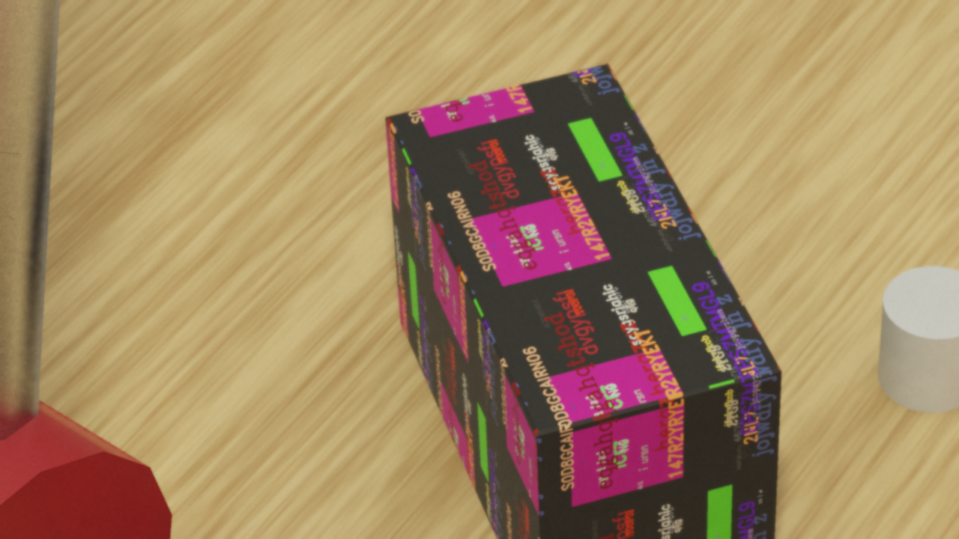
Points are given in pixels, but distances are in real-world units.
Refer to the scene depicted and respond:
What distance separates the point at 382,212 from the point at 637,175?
0.420 ft

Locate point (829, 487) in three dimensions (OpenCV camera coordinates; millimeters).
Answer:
(92, 57, 840)

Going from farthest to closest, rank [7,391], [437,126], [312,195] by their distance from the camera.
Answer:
[312,195], [437,126], [7,391]

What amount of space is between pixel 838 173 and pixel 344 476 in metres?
0.18

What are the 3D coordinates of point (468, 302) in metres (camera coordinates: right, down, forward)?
(-0.003, 0.008, 0.790)

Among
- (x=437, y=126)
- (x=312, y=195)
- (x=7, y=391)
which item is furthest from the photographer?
(x=312, y=195)

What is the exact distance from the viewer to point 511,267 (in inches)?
31.21

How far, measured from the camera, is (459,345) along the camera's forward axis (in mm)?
815

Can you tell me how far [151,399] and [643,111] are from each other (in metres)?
0.18

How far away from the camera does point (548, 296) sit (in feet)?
2.58

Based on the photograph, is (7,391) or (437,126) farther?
(437,126)

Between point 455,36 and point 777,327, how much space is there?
15.9cm

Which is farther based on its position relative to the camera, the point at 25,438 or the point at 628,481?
the point at 628,481

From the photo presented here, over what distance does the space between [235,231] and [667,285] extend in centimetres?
17.8

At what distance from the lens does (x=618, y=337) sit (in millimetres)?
774

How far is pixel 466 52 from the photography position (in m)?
0.97

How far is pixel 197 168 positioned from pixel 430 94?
0.07 metres

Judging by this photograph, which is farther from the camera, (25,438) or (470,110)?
(470,110)

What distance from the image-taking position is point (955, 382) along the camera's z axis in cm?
85.1

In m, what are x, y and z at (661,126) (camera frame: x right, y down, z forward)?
(0.054, -0.042, 0.947)

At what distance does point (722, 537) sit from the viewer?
799mm

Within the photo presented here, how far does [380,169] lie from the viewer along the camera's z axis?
0.94 m

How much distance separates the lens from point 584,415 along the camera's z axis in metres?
0.76
